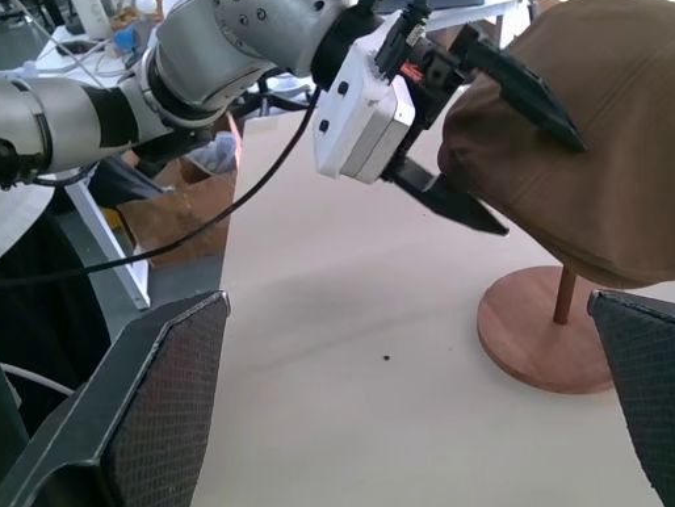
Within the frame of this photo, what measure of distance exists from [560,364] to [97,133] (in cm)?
40.0

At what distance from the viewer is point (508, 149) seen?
30.6 cm

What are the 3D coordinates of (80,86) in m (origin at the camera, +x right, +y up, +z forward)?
(-0.186, 0.122, 0.378)

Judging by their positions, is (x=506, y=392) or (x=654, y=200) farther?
(x=506, y=392)

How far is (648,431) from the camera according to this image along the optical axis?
8.3cm

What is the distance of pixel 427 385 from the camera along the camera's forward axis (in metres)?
0.427

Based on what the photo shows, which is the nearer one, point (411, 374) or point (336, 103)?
point (336, 103)

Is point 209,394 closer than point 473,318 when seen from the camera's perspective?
Yes

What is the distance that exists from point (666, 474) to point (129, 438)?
3.10 inches

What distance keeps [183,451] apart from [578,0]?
34.2 cm

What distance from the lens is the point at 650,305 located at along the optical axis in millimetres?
87

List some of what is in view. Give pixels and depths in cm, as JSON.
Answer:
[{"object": "brown cap", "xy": [629, 134], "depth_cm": 28.0}, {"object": "hat stand", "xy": [548, 335], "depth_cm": 43.8}]

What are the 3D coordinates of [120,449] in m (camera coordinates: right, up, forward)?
(-0.025, -0.023, 0.058)

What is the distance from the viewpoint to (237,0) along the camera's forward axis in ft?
1.056

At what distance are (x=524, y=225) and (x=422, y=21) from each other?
0.129 m

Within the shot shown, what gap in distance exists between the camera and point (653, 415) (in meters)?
0.082

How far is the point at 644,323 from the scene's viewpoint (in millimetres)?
85

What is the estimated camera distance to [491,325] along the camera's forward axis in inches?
17.97
